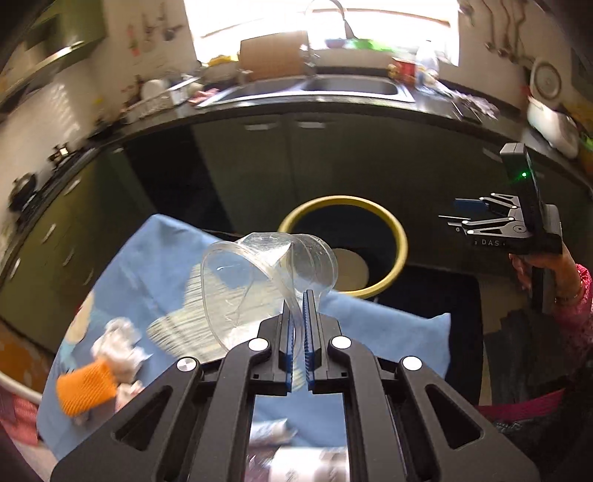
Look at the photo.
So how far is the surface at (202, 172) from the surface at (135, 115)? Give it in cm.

Approx. 77.3 centimeters.

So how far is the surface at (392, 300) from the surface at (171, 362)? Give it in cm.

Approx. 94.3 centimeters.

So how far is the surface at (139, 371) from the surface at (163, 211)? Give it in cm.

Approx. 133.7 centimeters.

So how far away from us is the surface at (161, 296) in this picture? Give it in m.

Approx. 0.308 meters.

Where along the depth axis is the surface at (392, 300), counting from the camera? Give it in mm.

Approx. 951 millimeters.

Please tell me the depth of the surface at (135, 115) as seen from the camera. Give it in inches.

Approx. 39.9 inches.

